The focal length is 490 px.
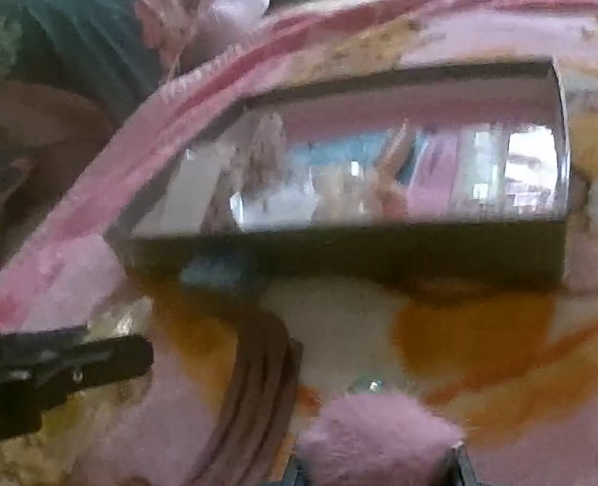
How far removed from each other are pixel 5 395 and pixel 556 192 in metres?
0.26

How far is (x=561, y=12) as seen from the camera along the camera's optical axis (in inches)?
21.12

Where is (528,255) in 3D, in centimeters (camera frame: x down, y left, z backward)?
(0.3, -10.5, -20.6)

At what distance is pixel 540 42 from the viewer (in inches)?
18.25

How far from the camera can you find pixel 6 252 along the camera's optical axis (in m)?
0.57

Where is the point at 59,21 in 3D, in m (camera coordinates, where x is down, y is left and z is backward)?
(-0.312, 0.333, -0.556)

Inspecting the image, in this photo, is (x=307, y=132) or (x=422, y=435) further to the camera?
(x=307, y=132)

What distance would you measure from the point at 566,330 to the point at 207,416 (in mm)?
169

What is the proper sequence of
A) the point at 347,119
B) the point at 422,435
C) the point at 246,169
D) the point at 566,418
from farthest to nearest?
the point at 347,119
the point at 246,169
the point at 566,418
the point at 422,435

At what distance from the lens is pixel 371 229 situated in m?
0.23

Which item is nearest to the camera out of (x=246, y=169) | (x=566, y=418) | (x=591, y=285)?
(x=566, y=418)

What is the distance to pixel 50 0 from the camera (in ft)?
1.82

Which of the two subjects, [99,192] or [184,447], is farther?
[99,192]

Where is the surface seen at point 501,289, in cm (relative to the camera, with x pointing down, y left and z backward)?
(2.0, -9.7, -21.8)

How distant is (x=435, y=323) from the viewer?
0.21 metres

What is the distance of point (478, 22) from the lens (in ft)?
1.88

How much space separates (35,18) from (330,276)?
57.3 centimetres

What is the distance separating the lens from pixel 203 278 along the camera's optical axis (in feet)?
0.87

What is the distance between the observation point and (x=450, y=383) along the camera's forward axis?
0.609ft

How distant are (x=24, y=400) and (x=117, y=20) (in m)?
0.63

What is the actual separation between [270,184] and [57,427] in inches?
8.21

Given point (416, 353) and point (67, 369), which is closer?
point (67, 369)

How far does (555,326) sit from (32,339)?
248mm
